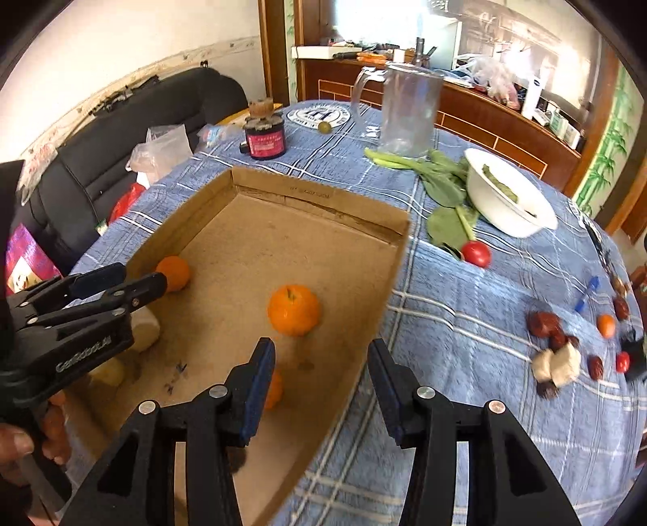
1. Width across the orange at (293,309), please. Answer in millimeters.
36 millimeters
2. What's nearer the camera in this picture, the white bowl or the orange at (293,309)?
the orange
